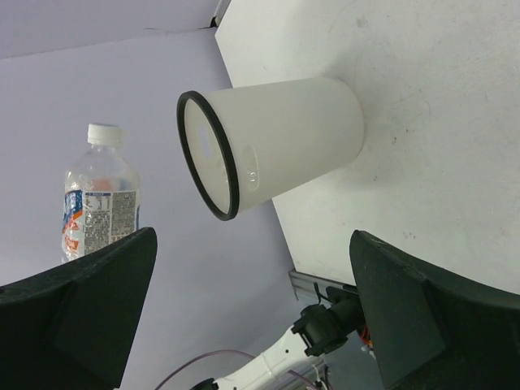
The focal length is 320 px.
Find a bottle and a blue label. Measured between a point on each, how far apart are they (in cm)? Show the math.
Bottle: pixel (101, 205), depth ≈ 30.3 cm
Blue label: pixel (73, 206), depth ≈ 30.2 cm
Gap across the image ≈ 2.7 cm
Depth gap = 30.3 - 30.2 = 0.1 cm
Distance = √(gap across the image² + depth gap²) = √(2.7² + 0.1²) = 2.7 cm
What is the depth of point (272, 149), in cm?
41.8
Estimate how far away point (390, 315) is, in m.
0.103
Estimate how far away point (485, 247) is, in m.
0.391
